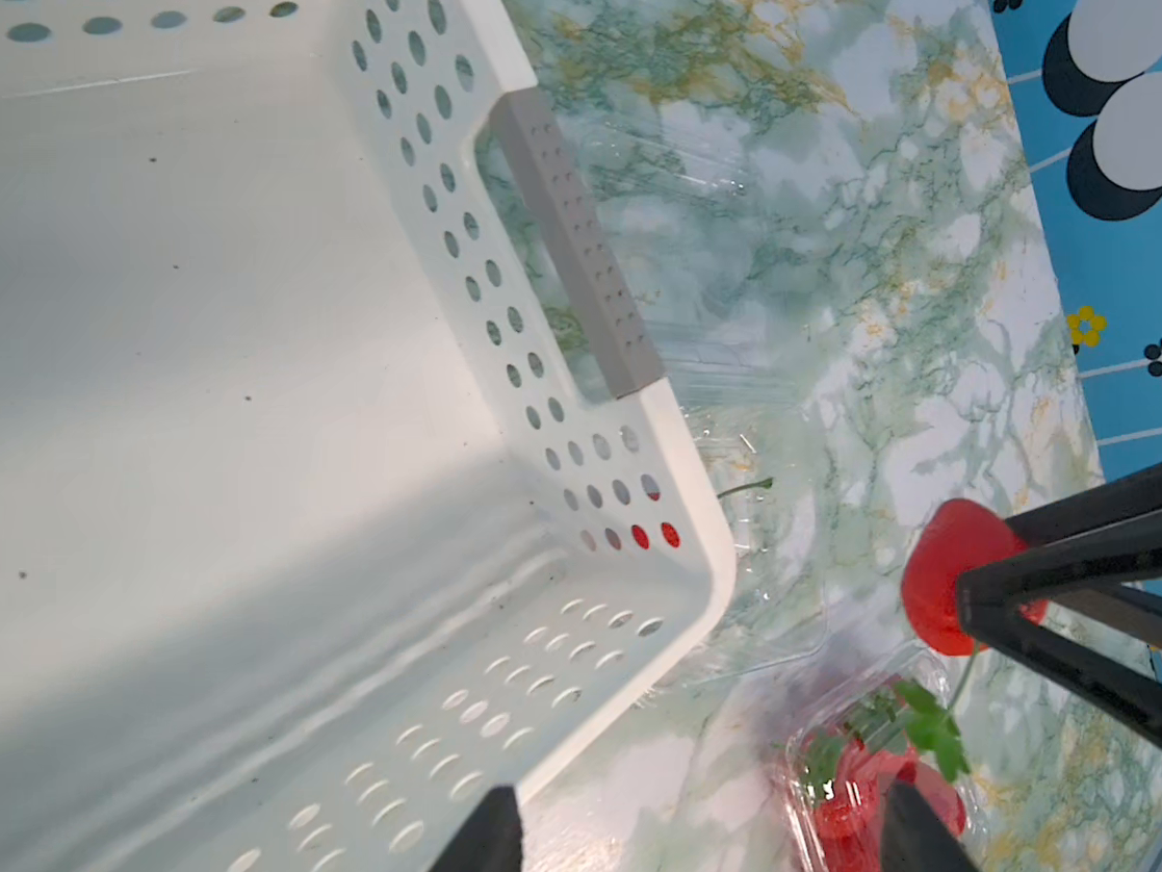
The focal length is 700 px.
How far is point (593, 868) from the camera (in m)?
0.26
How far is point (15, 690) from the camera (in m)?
0.17
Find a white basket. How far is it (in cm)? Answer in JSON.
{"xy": [146, 479], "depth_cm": 19.1}
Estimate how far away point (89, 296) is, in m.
0.19
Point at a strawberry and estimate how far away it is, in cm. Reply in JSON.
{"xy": [971, 539], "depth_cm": 19.9}
